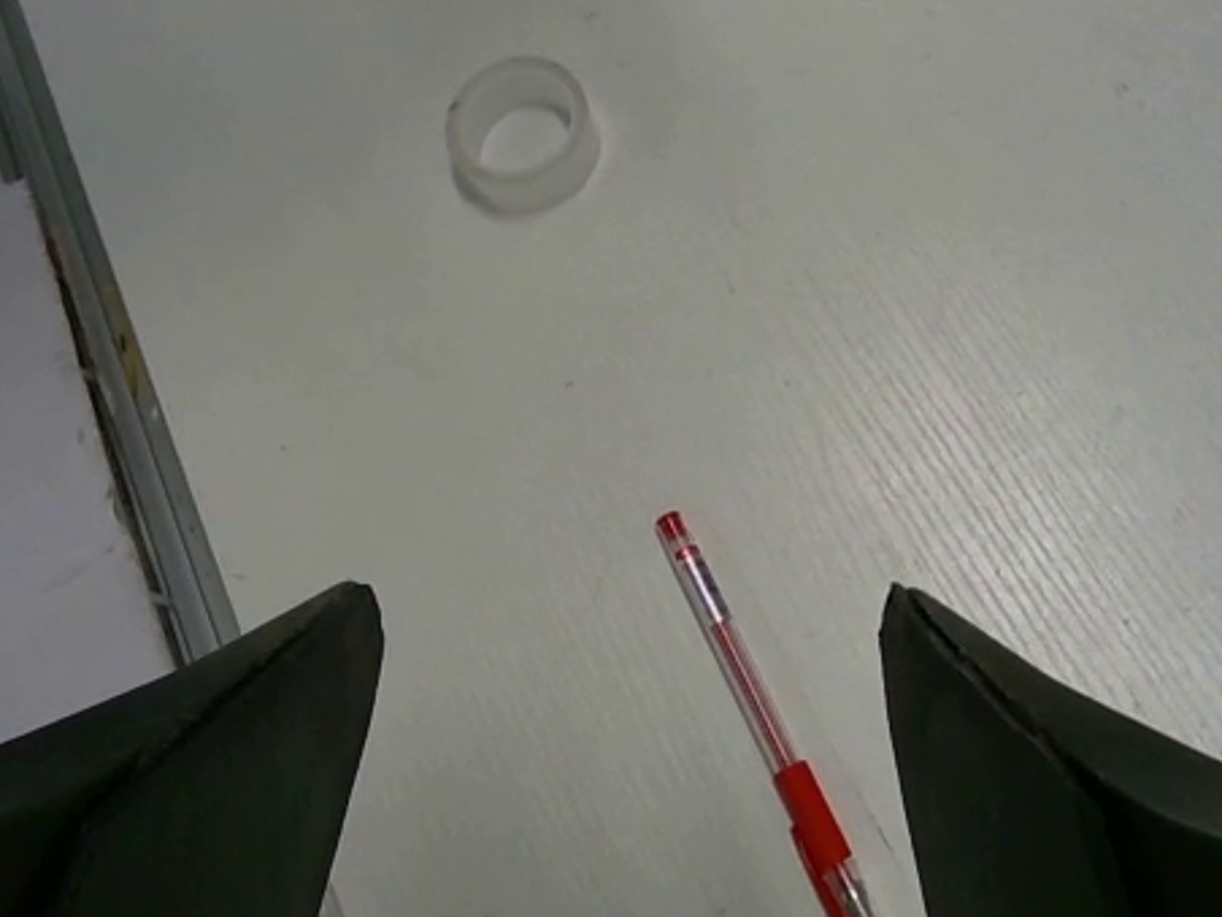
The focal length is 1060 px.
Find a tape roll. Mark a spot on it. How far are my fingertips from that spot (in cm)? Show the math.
Where the fingertips would meet: pixel (629, 612), depth ≈ 14.9 cm
Tape roll: pixel (515, 85), depth ≈ 37.8 cm
Forward = object depth - fingertip depth = 37.8 - 14.9 = 22.9 cm
Right of the fingertips ≈ -5.1 cm
Down from the fingertips ≈ -16.3 cm
Straight-line distance = √(forward² + right² + down²) = √(22.9² + (-5.1)² + (-16.3)²) = 28.6 cm
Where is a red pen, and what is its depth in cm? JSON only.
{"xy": [820, 842], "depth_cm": 29.8}
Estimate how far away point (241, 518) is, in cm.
36.0
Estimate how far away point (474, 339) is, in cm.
36.3
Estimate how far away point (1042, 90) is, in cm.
35.1
